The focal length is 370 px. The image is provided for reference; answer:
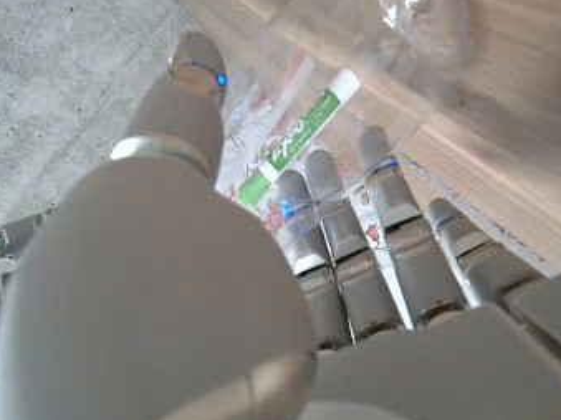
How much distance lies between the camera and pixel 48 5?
26.27 inches

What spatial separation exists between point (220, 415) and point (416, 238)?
0.096 m

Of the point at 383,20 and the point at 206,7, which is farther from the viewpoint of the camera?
the point at 206,7

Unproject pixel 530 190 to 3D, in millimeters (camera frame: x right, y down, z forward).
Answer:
(126, -8, 179)

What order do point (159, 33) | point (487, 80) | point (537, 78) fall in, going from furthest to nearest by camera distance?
point (159, 33) > point (487, 80) > point (537, 78)

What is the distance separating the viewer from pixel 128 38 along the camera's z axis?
0.755m

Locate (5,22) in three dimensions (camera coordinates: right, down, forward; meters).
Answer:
(-0.437, -0.272, 0.650)

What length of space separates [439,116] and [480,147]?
1.09 inches

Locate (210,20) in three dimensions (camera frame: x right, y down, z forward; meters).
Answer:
(-0.107, -0.272, 0.621)

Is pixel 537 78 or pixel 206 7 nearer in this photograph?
pixel 537 78

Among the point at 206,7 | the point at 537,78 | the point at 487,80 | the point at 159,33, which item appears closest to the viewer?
the point at 537,78

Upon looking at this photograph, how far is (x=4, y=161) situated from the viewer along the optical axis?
2.488 feet

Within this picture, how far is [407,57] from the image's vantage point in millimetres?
138

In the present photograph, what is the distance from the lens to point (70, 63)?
0.726 m

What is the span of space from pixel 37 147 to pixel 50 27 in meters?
0.216

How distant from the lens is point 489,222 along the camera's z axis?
25.9cm

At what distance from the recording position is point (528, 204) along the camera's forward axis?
19.1cm

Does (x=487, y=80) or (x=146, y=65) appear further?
(x=146, y=65)

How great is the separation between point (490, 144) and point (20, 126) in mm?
819

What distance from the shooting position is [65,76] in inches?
28.90

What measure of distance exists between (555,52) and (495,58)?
0.025 metres

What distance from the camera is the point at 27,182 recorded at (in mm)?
801

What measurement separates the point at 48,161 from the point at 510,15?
87.5cm
